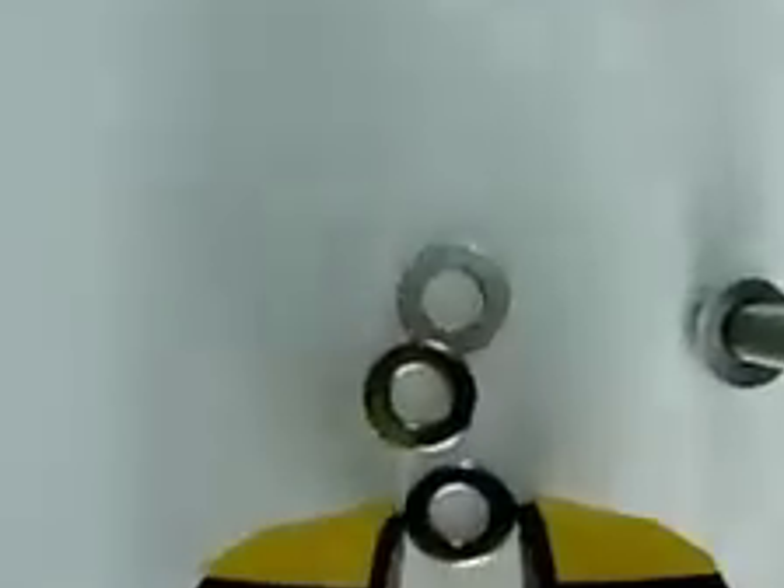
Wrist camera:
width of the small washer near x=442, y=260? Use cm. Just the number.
1.8
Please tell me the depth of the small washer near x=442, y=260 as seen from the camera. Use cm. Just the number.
12.8
